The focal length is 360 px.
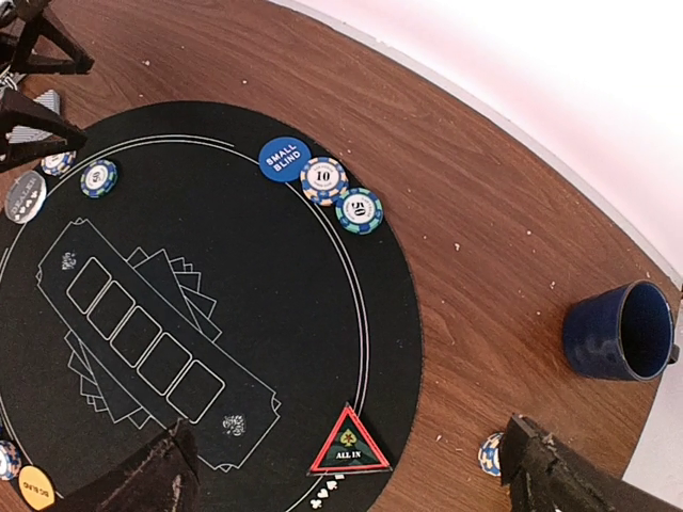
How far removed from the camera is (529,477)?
0.248 ft

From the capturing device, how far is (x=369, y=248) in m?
0.313

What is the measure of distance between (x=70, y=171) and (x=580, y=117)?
0.546 meters

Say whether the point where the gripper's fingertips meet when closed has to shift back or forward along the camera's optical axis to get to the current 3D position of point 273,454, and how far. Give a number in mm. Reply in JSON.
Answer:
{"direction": "forward", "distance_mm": 164}

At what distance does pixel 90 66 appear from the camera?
0.230 metres

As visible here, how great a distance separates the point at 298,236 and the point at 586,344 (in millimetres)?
277

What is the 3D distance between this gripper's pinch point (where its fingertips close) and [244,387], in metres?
0.203

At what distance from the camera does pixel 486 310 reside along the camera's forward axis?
0.311 meters

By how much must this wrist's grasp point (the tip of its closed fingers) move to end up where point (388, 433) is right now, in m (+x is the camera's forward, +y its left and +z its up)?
(0.179, -0.033, -0.093)

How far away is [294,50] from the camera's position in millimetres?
374

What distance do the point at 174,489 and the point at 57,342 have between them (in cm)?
28.6

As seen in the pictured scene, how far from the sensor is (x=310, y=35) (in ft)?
1.259

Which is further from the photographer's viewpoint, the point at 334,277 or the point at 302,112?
the point at 302,112

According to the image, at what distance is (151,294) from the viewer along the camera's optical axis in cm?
28.1

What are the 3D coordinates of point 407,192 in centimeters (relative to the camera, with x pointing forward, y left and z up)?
(33.5, -5.7, 5.7)

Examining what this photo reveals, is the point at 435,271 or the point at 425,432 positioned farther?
the point at 435,271

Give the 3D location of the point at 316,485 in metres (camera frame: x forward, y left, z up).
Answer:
(0.252, 0.025, -0.189)

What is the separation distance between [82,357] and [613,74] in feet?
1.821

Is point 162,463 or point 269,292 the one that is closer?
point 162,463

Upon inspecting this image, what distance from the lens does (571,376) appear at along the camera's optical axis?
0.301m

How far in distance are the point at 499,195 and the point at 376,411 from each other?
0.791ft

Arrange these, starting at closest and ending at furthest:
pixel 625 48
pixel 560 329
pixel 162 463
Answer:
pixel 162 463
pixel 625 48
pixel 560 329

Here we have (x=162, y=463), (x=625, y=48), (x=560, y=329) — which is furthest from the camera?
(x=560, y=329)

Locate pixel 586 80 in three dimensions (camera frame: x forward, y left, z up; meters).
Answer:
(0.275, -0.236, 0.171)

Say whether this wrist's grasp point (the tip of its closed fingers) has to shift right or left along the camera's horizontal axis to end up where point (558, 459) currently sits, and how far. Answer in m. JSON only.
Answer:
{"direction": "right", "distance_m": 0.047}

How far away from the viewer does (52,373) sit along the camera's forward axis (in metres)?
0.247

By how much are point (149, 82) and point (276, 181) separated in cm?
21.2
